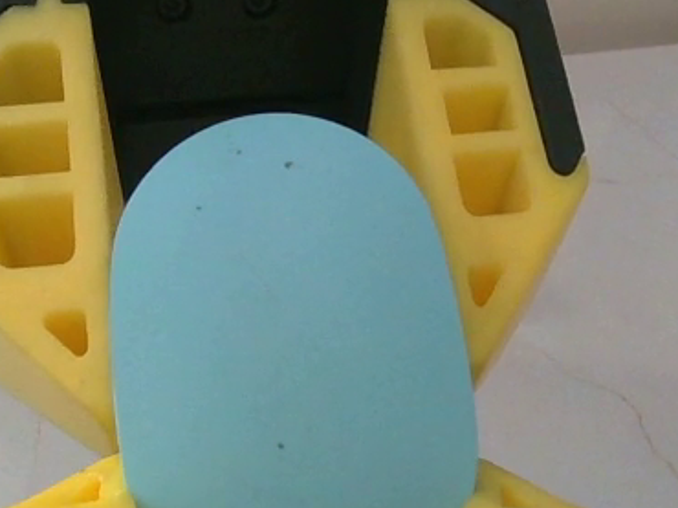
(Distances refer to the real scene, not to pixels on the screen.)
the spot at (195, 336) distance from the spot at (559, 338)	42.7 cm
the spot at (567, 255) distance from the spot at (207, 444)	48.5 cm
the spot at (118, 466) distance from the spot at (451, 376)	3.9 cm
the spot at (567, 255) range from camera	52.5 cm
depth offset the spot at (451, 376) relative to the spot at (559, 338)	-39.3 cm
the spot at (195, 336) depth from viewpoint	7.8 cm
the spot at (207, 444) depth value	7.5 cm
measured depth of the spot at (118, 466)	8.2 cm
